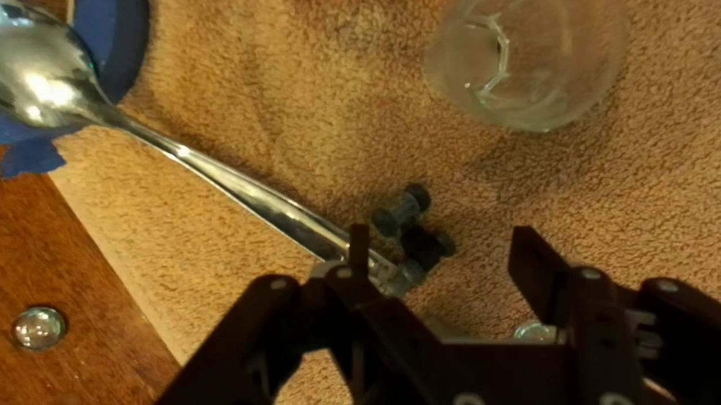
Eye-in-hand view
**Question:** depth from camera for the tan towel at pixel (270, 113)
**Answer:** In camera coordinates, the tan towel at pixel (270, 113) has a depth of 17.2cm.

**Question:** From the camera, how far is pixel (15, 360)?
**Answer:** Judging by eye, pixel (15, 360) is 18.9cm from the camera.

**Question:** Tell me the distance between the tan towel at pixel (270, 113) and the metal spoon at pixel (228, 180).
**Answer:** The actual distance between the tan towel at pixel (270, 113) and the metal spoon at pixel (228, 180) is close to 3.3cm.

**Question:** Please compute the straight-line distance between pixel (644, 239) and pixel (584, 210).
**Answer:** Measured point to point, pixel (644, 239) and pixel (584, 210) are 3.5cm apart.

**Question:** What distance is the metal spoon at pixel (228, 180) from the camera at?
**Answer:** The z-distance from the camera to the metal spoon at pixel (228, 180) is 17.0cm.

